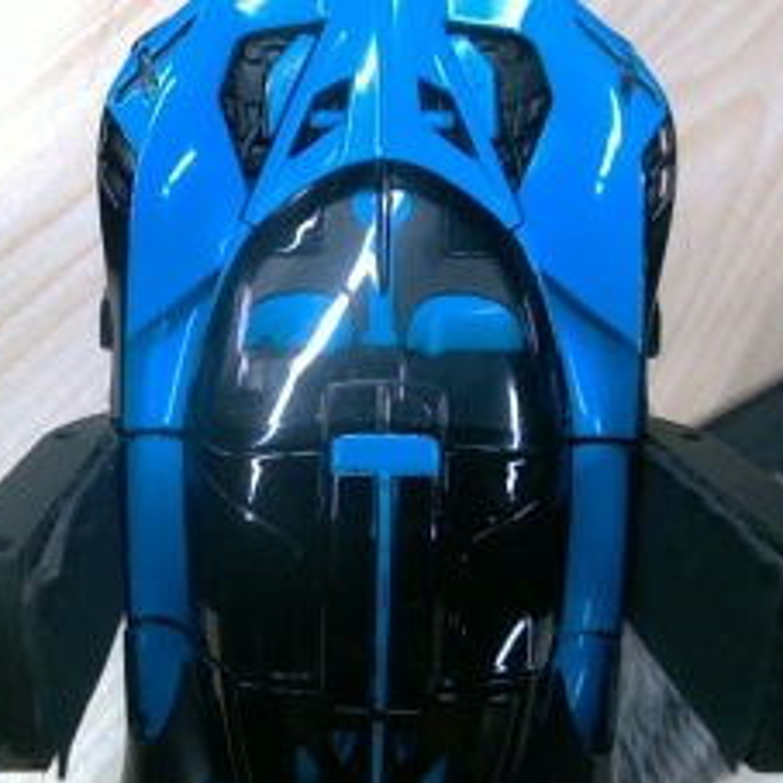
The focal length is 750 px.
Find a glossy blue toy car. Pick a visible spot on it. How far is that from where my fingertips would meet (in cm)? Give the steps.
Where the fingertips would meet: pixel (358, 464), depth ≈ 11.4 cm
Glossy blue toy car: pixel (388, 163), depth ≈ 7.9 cm
Forward = object depth − fingertip depth = 7.9 − 11.4 = -3.5 cm
Right of the fingertips ≈ 0.0 cm
Down from the fingertips ≈ -3.4 cm
Distance = √(forward² + right² + down²) = √((-3.5)² + 0.0² + (-3.4)²) = 4.9 cm
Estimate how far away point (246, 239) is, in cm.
7.9
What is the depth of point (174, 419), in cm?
8.0
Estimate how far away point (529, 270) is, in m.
0.08
